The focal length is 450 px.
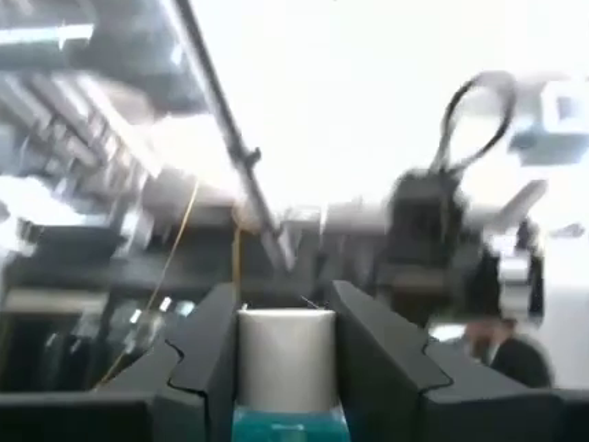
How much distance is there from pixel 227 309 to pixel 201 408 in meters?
0.03

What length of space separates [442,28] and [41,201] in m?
3.83

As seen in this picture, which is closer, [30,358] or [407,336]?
[407,336]

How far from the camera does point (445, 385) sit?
0.205 feet

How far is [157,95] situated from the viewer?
7.699ft

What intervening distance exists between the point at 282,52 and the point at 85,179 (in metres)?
2.52

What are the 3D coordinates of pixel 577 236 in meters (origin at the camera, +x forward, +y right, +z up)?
(4.522, 2.670, -0.150)

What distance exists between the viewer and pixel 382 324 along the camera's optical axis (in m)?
0.08

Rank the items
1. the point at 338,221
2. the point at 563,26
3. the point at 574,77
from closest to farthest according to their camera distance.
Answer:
the point at 563,26, the point at 574,77, the point at 338,221

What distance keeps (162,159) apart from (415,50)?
2.38 meters

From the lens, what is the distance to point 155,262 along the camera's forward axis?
4876 millimetres

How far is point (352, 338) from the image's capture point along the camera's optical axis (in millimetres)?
85

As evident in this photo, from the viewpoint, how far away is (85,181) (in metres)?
4.11

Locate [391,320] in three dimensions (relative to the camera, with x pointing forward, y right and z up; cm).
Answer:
(8.6, 1.8, -1.9)

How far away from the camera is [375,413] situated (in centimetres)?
7.6

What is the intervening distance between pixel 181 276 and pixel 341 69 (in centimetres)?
313.5

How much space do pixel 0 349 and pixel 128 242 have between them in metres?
1.67

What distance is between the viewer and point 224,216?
16.832 ft

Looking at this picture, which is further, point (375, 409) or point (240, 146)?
point (240, 146)

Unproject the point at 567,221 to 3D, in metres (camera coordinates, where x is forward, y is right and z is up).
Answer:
(4.433, 2.532, -0.007)

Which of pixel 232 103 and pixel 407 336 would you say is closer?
pixel 407 336

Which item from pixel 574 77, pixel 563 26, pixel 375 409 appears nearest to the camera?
pixel 375 409

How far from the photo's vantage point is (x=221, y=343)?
0.235ft
